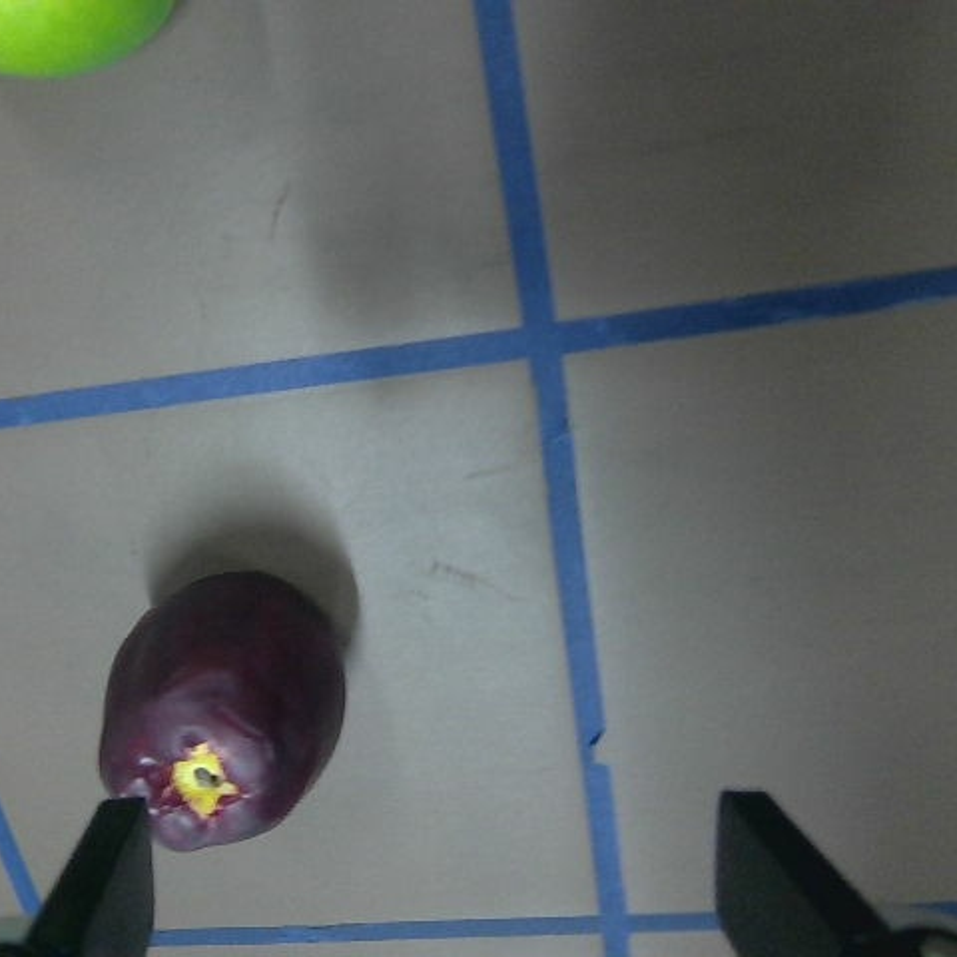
To touch the dark purple apple at pixel (224, 706) and then the green apple at pixel (20, 38), should the gripper travel to the left or right?
A. right
B. left
B
Suppose a calibration error shifted a marker from the green apple at pixel (20, 38) to the dark purple apple at pixel (224, 706). In which direction is the shift, right or left?
A. right
B. left
A
